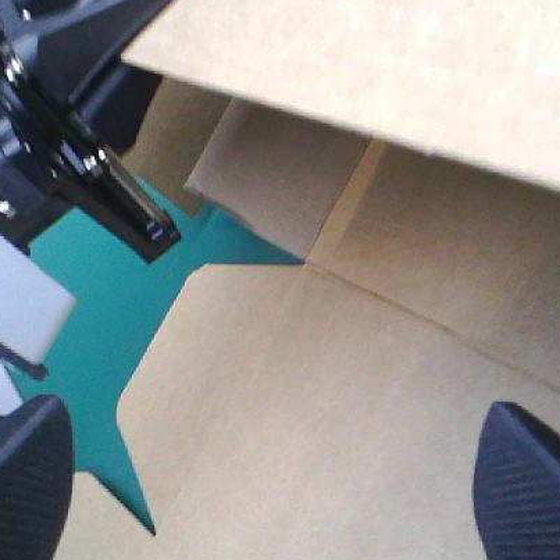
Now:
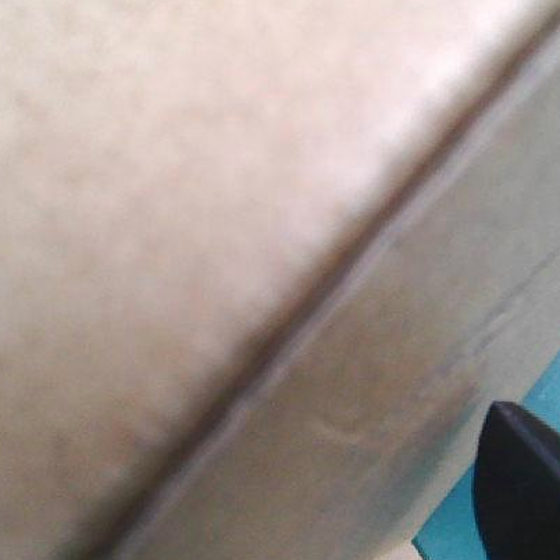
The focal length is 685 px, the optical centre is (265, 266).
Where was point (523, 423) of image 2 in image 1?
on the gripper
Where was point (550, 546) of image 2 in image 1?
on the gripper
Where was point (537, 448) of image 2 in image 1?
on the gripper
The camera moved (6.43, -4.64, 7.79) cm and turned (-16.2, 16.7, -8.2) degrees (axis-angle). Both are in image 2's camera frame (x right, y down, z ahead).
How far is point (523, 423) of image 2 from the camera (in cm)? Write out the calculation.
Match in image 1: it moves with the camera, so can't triangulate
Estimated depth ≈ 10.8 cm
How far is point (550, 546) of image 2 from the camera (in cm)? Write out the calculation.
Match in image 1: it moves with the camera, so can't triangulate
Estimated depth ≈ 9.4 cm
